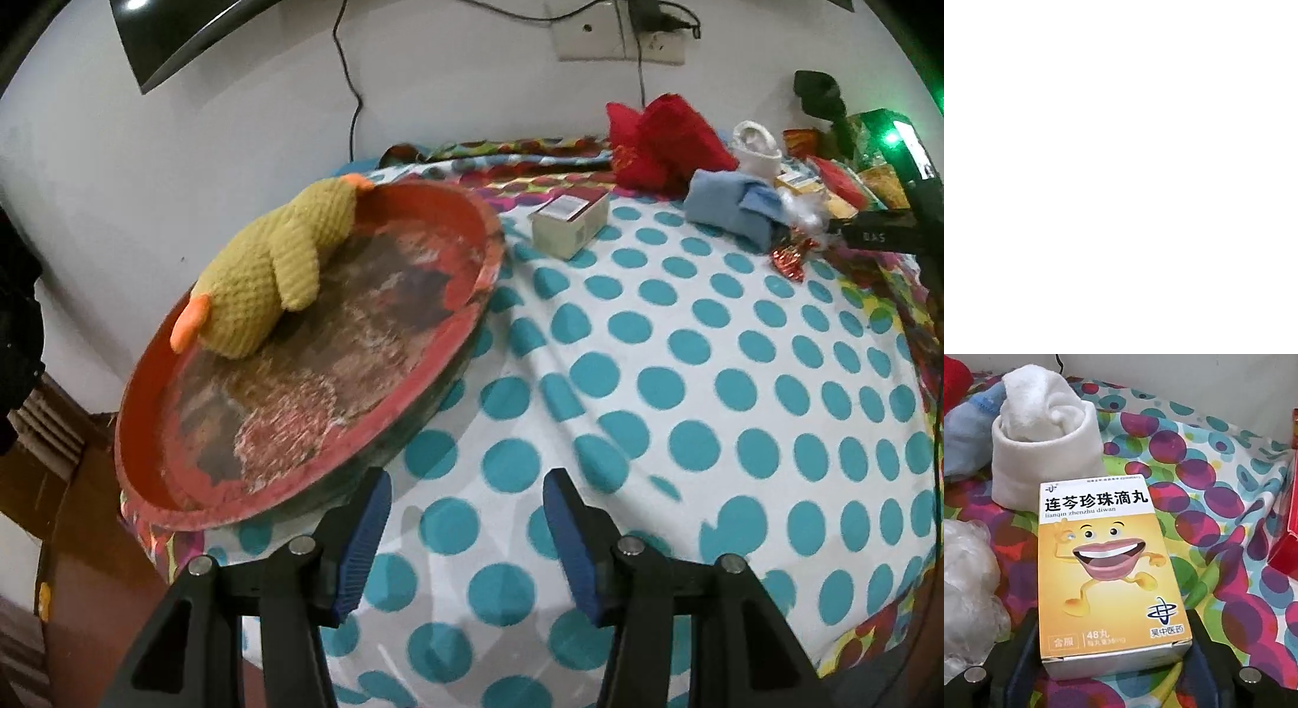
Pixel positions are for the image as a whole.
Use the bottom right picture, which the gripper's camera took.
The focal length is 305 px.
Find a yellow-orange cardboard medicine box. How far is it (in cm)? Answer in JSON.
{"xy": [1111, 571], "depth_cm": 10.8}
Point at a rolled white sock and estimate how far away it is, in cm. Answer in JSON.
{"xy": [1045, 435], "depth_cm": 12.1}
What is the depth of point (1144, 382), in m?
0.266
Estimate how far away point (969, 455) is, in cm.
15.7
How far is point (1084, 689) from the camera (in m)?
0.106
